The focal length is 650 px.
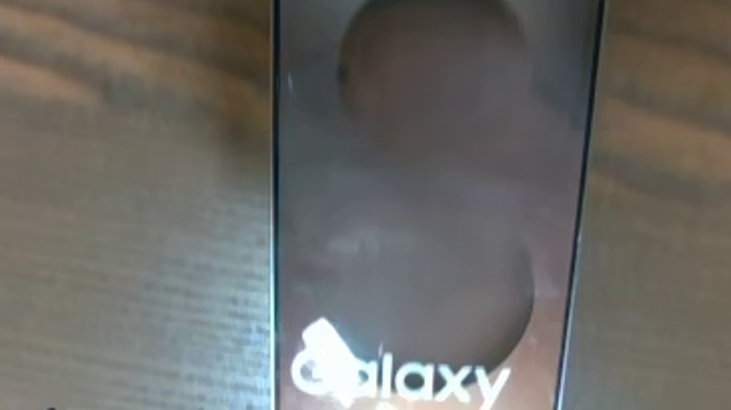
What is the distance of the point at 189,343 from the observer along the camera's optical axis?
0.594ft

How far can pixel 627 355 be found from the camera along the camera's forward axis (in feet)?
0.58

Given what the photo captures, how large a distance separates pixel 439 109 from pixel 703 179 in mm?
73

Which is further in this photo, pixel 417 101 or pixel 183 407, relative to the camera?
pixel 183 407

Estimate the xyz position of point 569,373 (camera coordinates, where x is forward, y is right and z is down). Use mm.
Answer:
(178, 57, 47)

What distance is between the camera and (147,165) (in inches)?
6.75

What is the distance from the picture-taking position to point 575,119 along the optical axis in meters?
0.15

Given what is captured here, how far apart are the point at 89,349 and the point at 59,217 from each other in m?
0.04

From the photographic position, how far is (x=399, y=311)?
16.6 centimetres

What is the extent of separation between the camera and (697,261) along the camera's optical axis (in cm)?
17.0

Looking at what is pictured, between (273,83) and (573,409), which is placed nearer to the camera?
(273,83)

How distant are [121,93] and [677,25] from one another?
0.459ft

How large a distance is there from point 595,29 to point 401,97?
47 millimetres

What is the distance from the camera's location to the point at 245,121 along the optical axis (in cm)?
16.8

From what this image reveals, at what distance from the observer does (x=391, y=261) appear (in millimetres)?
163

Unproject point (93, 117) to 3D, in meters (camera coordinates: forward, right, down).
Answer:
(0.170, -0.069, -0.022)
